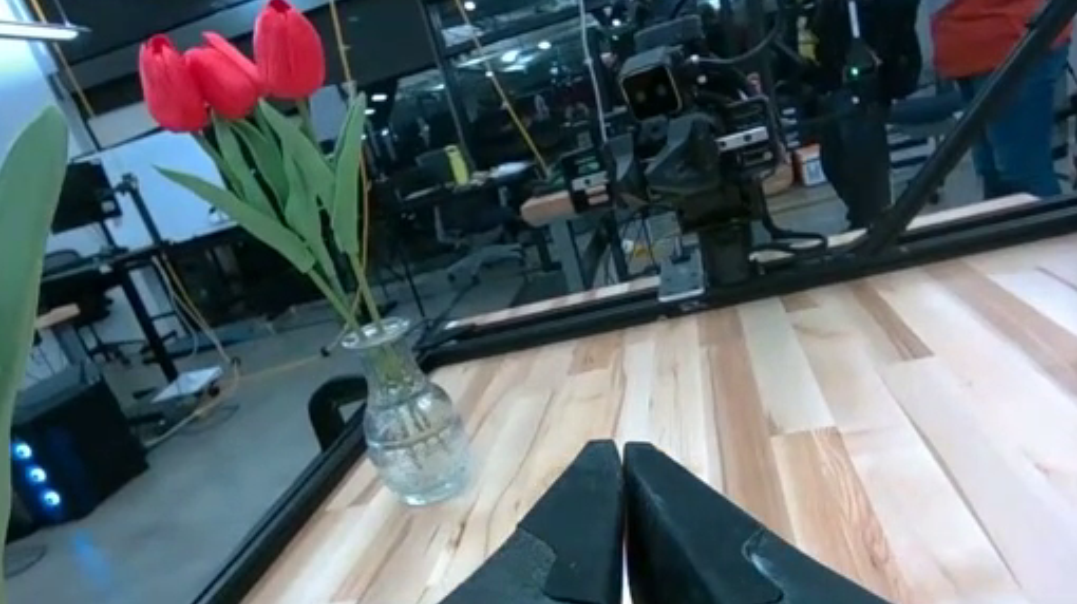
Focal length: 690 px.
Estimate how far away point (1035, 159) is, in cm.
218.5
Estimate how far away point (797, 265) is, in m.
0.742
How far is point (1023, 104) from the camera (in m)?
2.152
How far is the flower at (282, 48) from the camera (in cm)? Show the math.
Actual size ≈ 3.7 cm
Opposite edges: (254, 48), (322, 48)
Size in pixels = 322 − 254 = 68 px
Distance = focal length × actual size ÷ size in pixels = 690 × 3.7 ÷ 68 = 37.5 cm
